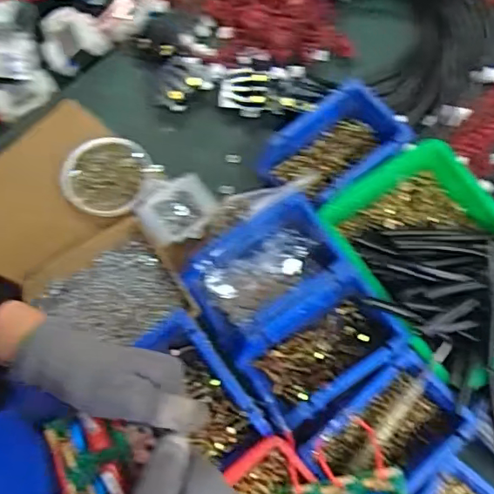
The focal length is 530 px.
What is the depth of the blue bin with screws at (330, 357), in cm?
55.1
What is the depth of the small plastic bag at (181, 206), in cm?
61.0
